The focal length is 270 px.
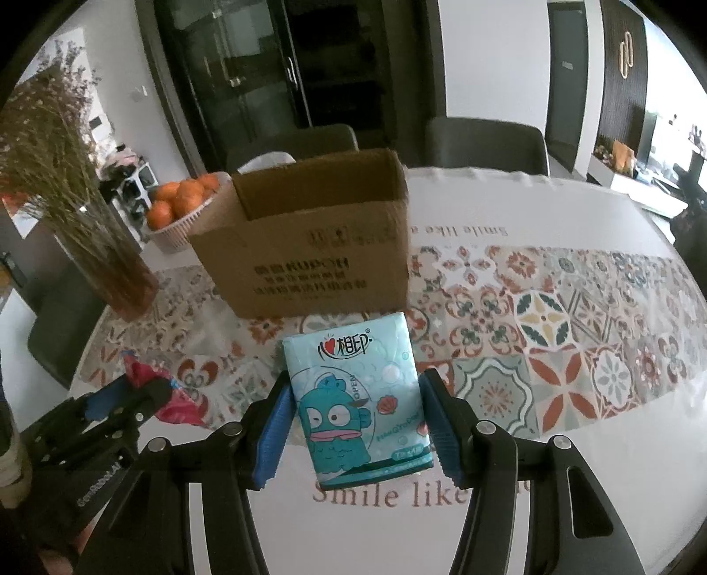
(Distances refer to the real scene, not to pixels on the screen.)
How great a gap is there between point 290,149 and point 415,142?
1127 mm

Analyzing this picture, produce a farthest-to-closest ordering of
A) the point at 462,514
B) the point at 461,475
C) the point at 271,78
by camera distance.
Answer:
the point at 271,78 → the point at 462,514 → the point at 461,475

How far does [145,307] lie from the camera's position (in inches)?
16.27

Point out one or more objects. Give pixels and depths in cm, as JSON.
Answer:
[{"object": "box", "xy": [309, 248], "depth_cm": 25.5}, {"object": "teal tissue pack", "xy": [358, 398], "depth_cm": 10.3}, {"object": "patterned tablecloth", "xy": [553, 319], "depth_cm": 29.1}, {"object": "red pouch", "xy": [177, 411], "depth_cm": 14.7}]

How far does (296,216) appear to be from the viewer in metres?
0.23

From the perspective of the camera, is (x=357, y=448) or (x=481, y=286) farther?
(x=481, y=286)

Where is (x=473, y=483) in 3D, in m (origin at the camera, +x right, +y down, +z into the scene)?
(0.034, 0.053, 0.062)

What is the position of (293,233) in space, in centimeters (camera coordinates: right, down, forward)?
(-5.9, -6.5, 24.1)

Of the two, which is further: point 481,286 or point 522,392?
point 481,286

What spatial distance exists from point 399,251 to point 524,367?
0.19 meters

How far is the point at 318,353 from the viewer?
10.6 cm

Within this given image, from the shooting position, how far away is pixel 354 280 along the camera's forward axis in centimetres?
29.0

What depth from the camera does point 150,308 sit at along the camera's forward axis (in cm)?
41.5

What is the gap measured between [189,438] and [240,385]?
101 mm

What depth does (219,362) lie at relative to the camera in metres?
0.32

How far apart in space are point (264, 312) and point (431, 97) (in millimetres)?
1393

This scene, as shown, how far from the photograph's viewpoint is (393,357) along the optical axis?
0.349 feet

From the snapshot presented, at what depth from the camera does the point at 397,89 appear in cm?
116.0
